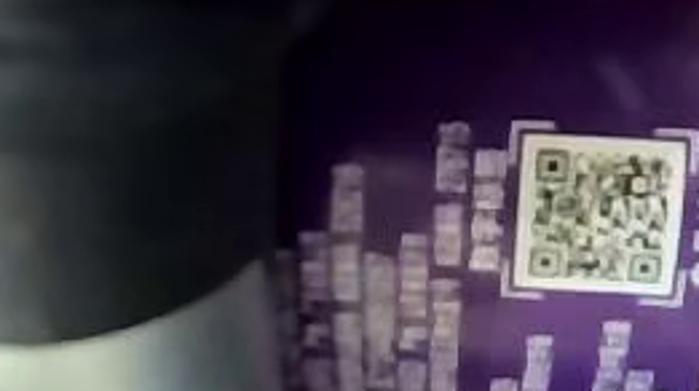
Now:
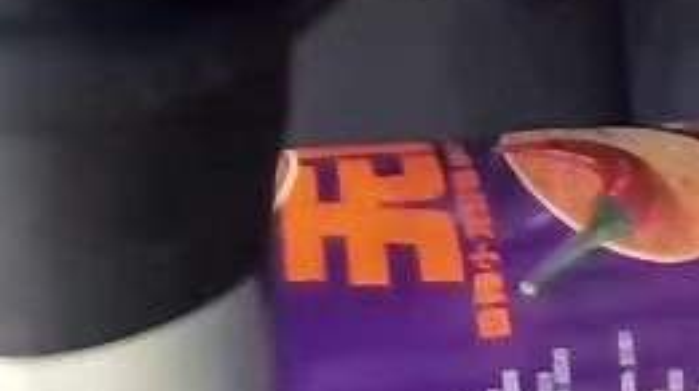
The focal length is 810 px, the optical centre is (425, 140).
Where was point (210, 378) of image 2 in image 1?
on the gripper
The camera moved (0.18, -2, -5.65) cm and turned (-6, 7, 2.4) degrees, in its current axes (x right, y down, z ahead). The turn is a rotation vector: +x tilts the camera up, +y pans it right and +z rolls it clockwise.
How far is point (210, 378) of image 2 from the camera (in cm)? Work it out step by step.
Match in image 1: it moves with the camera, so can't triangulate
Depth ≈ 6.8 cm
